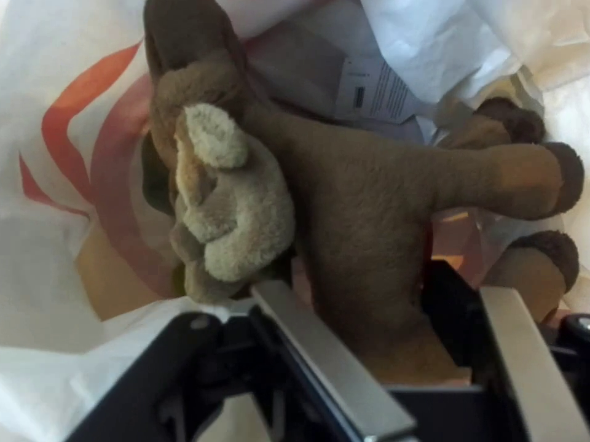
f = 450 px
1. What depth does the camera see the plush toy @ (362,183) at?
The depth is 13.7 cm.
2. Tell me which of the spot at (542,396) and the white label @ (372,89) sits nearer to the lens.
Looks like the spot at (542,396).
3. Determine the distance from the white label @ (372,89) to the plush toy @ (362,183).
The distance is about 12.0 cm.
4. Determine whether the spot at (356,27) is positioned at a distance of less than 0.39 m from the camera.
Yep
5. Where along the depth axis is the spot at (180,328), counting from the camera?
The spot at (180,328) sits about 10.8 cm away.
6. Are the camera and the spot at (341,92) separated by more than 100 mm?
Yep
